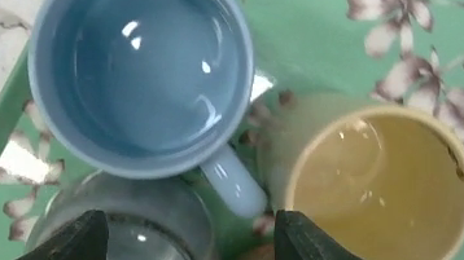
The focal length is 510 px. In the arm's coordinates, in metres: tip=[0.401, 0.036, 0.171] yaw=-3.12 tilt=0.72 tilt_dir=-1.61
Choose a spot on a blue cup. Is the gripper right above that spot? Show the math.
Blue cup: at (140, 60)
Where the gripper would land: (187, 174)
Offset right in the image ≈ -0.023 m
Offset up in the image ≈ 0.050 m
Image right, in the arm's axes = (cos(yaw), sin(yaw)) = (cos(-3.12), sin(-3.12)) = (-1.000, -0.022)
Image up, in the arm's axes = (-sin(yaw), cos(yaw)) = (0.022, -1.000)
Move = offset right * image right + offset up * image up = -0.023 * (-1.000, -0.022) + 0.050 * (0.022, -1.000) = (0.024, -0.049) m
Target = tip + move = (0.401, 0.036) + (0.024, -0.049) = (0.425, -0.013) m
Distance to move = sqrt(0.024^2 + (-0.049)^2) = 0.055 m
Lined up (within 0.02 m)? 0.055 >= 0.02, so no
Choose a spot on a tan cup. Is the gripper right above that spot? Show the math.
Tan cup: at (376, 172)
Where the gripper would land: (187, 174)
Offset right in the image ≈ 0.111 m
Offset up in the image ≈ -0.015 m
Image right, in the arm's axes = (cos(yaw), sin(yaw)) = (cos(-3.12), sin(-3.12)) = (-1.000, -0.022)
Image up, in the arm's axes = (-sin(yaw), cos(yaw)) = (0.022, -1.000)
Move = offset right * image right + offset up * image up = 0.111 * (-1.000, -0.022) + (-0.015) * (0.022, -1.000) = (-0.111, 0.013) m
Target = tip + move = (0.401, 0.036) + (-0.111, 0.013) = (0.290, 0.049) m
Distance to move = sqrt((-0.111)^2 + 0.013^2) = 0.112 m
Lined up (within 0.02 m)? 0.112 >= 0.02, so no
